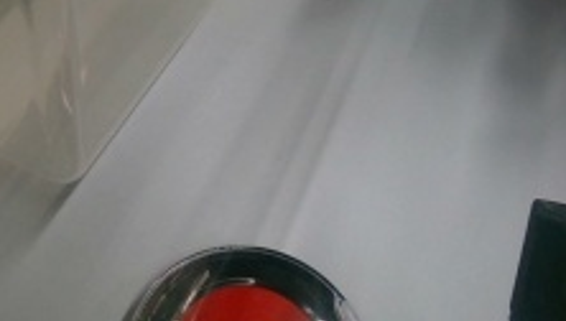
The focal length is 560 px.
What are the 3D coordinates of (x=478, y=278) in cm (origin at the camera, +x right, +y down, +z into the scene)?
(5.8, 3.6, 17.8)

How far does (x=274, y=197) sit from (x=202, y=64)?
0.211ft

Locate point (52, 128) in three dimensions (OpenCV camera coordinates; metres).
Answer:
(-0.054, -0.008, 0.124)

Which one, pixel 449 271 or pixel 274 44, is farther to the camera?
pixel 274 44

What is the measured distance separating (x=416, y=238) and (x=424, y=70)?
81 mm

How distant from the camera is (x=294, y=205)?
180mm

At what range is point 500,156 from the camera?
21.3 cm

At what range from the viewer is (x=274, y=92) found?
0.691 ft

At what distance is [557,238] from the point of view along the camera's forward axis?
0.09 meters

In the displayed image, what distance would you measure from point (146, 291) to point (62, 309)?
0.02 metres

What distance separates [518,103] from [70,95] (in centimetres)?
18.0

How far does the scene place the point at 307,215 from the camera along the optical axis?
17.9cm

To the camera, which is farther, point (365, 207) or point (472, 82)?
point (472, 82)

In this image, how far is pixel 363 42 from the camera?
0.787 feet

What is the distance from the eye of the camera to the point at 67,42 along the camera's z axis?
10.5cm

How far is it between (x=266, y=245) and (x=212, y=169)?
0.106 ft

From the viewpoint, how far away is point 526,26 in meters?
0.27

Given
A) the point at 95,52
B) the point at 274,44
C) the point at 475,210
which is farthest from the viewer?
the point at 274,44

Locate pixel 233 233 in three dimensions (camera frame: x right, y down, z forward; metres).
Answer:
(-0.016, 0.022, 0.169)

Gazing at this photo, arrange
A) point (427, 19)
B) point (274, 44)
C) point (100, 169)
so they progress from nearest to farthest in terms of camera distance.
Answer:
1. point (100, 169)
2. point (274, 44)
3. point (427, 19)

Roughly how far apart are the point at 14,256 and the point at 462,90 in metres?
0.18

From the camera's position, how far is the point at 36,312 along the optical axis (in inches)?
5.50
